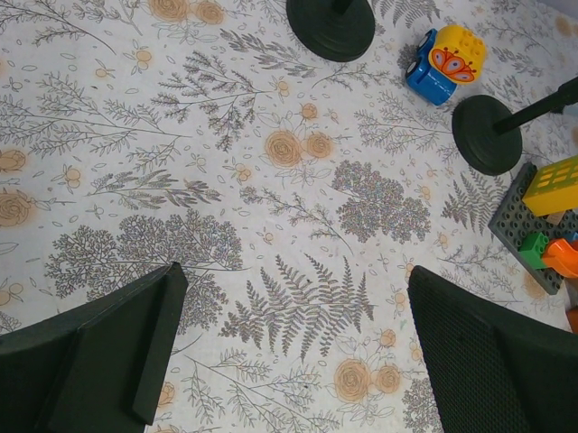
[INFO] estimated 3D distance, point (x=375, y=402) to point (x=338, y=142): 0.27 m
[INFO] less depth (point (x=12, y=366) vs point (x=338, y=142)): point (x=12, y=366)
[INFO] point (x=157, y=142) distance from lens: 0.35 m
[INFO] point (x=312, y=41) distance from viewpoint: 0.43 m
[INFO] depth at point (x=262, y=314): 0.35 m
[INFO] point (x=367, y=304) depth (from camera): 0.39 m
